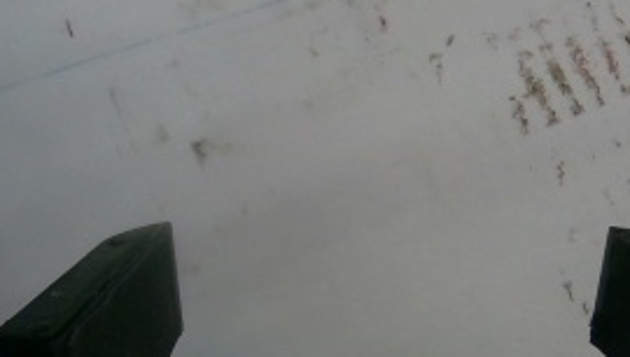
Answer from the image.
Query: Measure the straight-line distance from the spot at pixel <437, 351> to the spot at pixel <201, 106>. Answer in centimeters.
Result: 11.9cm
Query: Please tell me the depth of the spot at pixel <85, 241> as seen from the camera. Answer in centimeters.
Result: 16.6cm
Query: The spot at pixel <437, 351> is how far from the camera, in centimeters?
Result: 17.5cm
Query: Tell me how far into the scene the spot at pixel <201, 106> sits, measured from the camera. Answer in centimeters.
Result: 17.5cm
